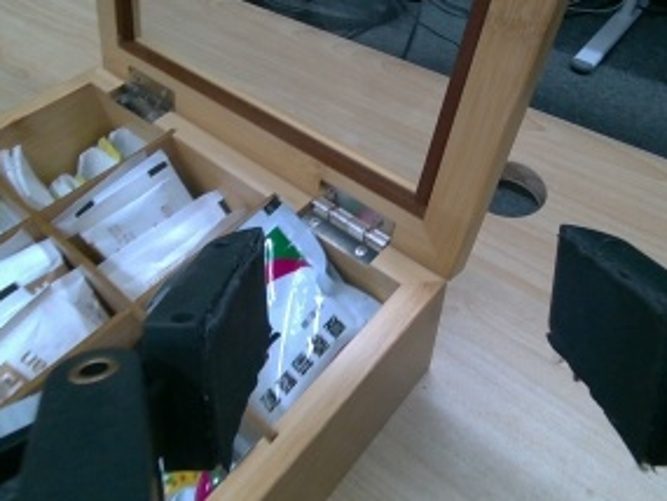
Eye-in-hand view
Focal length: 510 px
the hinge at (345, 221) / the wooden box at (289, 125) distance - 2 inches.
